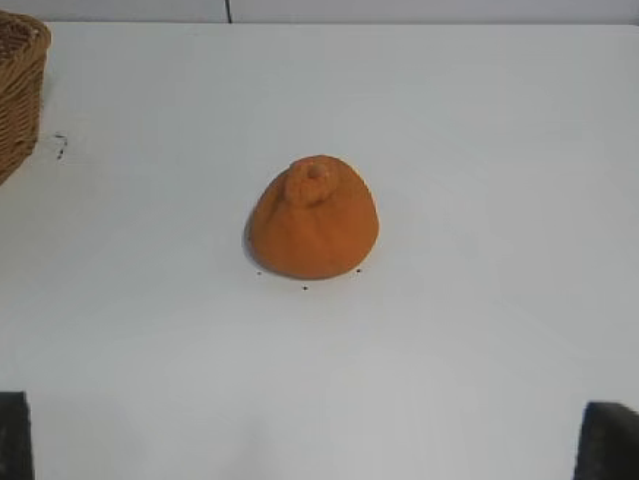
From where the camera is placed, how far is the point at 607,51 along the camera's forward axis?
2.189 feet

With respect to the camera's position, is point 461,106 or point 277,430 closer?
point 277,430

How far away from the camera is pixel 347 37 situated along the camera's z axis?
0.691 meters

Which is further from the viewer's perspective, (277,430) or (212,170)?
(212,170)

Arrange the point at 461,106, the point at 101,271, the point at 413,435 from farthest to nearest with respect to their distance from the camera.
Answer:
1. the point at 461,106
2. the point at 101,271
3. the point at 413,435

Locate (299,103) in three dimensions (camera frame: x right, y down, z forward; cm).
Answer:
(-1.7, -11.2, 61.5)

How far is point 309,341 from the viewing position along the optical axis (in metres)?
0.435

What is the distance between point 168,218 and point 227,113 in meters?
0.130

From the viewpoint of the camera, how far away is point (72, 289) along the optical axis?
466 millimetres

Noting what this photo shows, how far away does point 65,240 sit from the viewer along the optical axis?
19.59 inches

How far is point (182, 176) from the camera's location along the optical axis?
1.792 ft

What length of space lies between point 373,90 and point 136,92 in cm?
19.7

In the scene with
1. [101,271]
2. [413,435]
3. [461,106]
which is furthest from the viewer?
[461,106]

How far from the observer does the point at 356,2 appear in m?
0.689

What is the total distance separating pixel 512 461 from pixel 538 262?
14.7cm

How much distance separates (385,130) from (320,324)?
0.202 m

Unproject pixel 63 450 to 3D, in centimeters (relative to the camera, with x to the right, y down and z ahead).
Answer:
(-13.2, 10.8, 38.4)

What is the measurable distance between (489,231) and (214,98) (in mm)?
258

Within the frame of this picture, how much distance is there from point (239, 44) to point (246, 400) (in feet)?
1.266

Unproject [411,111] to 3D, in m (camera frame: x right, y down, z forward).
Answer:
(0.074, -0.103, 0.605)

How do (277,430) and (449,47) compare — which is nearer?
(277,430)

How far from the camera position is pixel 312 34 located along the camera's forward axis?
2.285 ft

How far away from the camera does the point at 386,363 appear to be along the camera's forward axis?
423 millimetres
